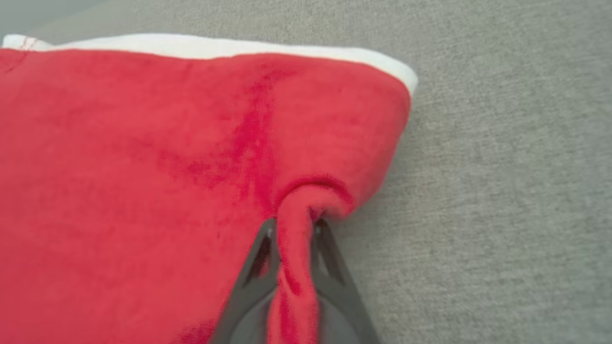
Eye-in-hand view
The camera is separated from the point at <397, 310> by 104 mm.
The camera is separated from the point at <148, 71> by 158 mm.
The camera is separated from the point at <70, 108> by 156 mm.
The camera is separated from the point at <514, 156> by 124 mm.
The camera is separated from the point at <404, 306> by 104 mm.
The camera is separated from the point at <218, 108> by 140 mm.
